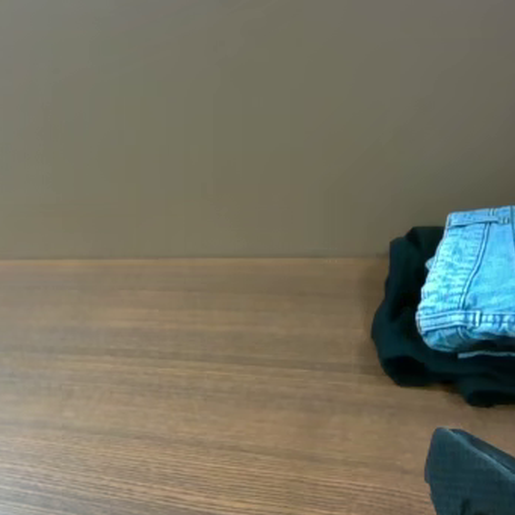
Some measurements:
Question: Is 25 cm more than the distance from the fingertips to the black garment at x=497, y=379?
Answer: nope

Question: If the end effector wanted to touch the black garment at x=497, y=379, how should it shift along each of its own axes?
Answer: right: 21.2 cm; down: 14.7 cm; forward: 21.7 cm

